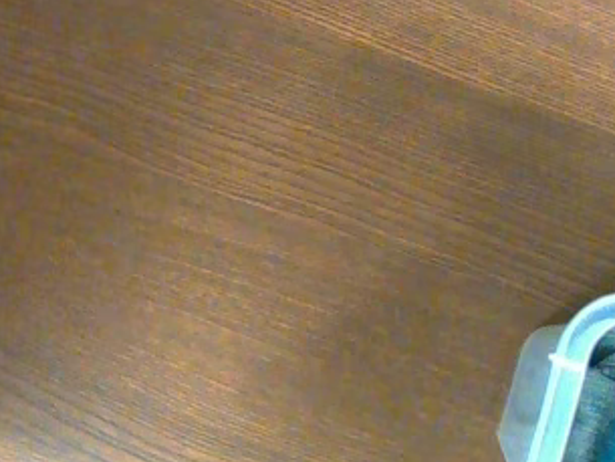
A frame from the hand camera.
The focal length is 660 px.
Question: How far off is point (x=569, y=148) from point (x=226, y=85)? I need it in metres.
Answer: Approximately 0.200 metres.

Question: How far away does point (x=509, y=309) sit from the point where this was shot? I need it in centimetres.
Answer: Roughly 36.3 centimetres from the viewpoint.

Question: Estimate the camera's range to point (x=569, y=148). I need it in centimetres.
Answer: Roughly 36.7 centimetres.

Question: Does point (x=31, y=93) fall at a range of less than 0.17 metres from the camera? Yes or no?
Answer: No.

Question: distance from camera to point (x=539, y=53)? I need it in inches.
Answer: 14.7 inches.

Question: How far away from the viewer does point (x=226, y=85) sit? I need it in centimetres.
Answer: Point (x=226, y=85) sits about 39.0 centimetres away.

